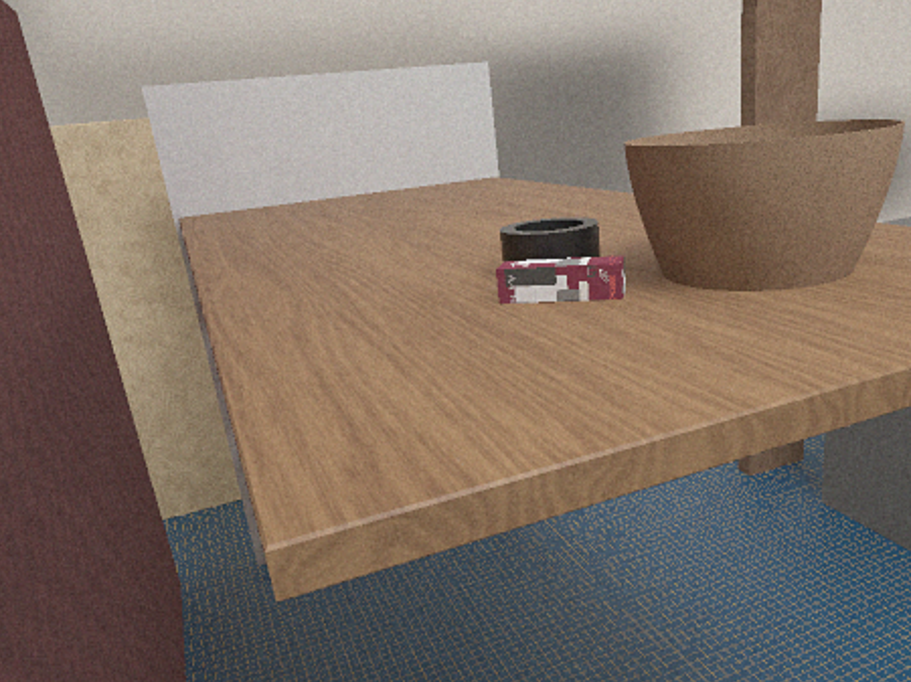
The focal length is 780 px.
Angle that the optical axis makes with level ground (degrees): 16
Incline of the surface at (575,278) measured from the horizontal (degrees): 90
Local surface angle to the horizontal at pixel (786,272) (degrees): 69
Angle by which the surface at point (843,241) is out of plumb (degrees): 19
